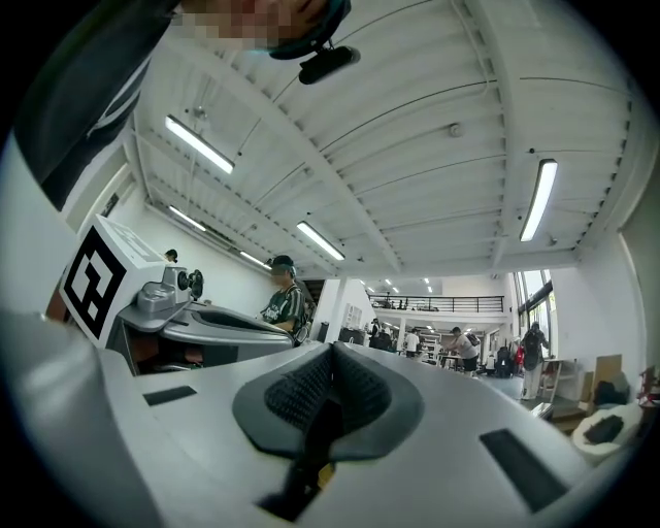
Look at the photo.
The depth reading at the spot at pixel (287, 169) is 2.2 m.
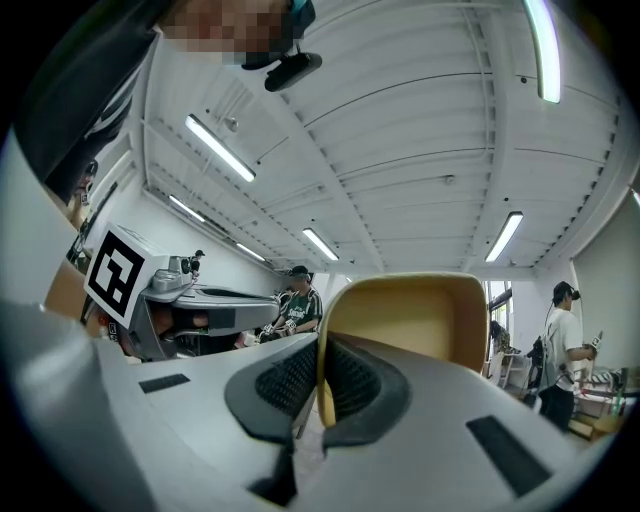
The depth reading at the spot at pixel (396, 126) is 1.3 m.
